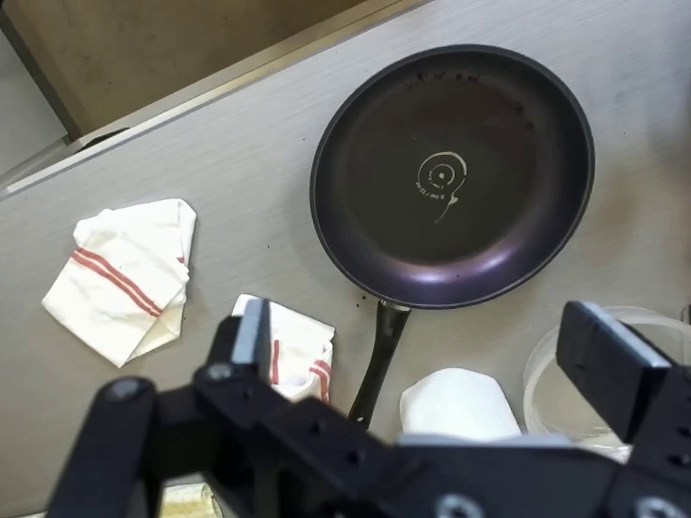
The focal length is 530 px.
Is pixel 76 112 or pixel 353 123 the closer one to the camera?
pixel 353 123

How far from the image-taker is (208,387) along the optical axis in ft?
0.353

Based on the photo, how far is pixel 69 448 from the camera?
85.0 cm

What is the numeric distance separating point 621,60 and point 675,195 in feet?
0.613

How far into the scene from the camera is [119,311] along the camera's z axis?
2.323 feet

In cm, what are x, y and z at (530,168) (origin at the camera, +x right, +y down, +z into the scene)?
(21.6, -10.6, 63.6)

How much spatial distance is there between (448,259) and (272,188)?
243 millimetres

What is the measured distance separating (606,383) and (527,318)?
2.070ft

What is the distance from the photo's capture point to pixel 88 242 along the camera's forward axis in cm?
65.8

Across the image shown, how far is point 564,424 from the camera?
758 millimetres

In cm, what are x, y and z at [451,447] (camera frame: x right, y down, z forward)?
(1.9, 3.5, 9.8)

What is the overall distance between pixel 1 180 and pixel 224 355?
1.232 metres

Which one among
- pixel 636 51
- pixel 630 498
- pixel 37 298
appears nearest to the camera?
pixel 630 498

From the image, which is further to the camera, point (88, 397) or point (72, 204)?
point (88, 397)

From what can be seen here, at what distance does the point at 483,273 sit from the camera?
26.74 inches

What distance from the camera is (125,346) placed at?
73.9cm

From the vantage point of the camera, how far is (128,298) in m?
0.699

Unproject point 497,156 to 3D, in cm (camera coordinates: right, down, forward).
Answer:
(17.6, -12.0, 63.0)

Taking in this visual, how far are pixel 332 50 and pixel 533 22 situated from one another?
0.690 ft

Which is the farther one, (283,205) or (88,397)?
(88,397)

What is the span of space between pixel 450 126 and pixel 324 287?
26.2 centimetres

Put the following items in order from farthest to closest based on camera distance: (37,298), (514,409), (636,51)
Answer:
1. (514,409)
2. (37,298)
3. (636,51)

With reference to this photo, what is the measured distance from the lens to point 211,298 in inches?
28.33
